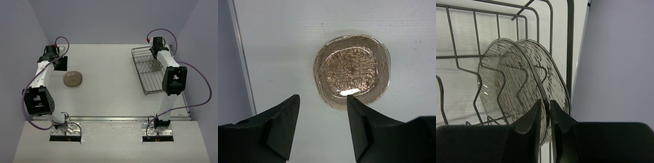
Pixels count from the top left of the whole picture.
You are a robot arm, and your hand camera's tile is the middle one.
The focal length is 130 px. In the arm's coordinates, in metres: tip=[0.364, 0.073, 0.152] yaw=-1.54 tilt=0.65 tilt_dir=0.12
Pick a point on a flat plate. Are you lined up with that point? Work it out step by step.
Flat plate: pixel (351, 71)
Spot straight below the gripper: (329, 75)
Error right in the picture ~ 0.046 m
Error up in the picture ~ 0.009 m
Picture right, in the arm's axes = (cos(yaw), sin(yaw)) = (cos(-1.54), sin(-1.54)) = (0.031, -1.000)
Picture up, in the arm's axes = (-sin(yaw), cos(yaw)) = (1.000, 0.031)
Move = error right * picture right + error up * picture up = 0.046 * (0.031, -1.000) + 0.009 * (1.000, 0.031) = (0.010, -0.046) m
New position = tip + move = (0.364, 0.073) + (0.010, -0.046) = (0.374, 0.027) m
Distance to move = sqrt(0.010**2 + (-0.046)**2) = 0.047 m
Lined up (within 0.02 m)? 0.047 >= 0.02, so no
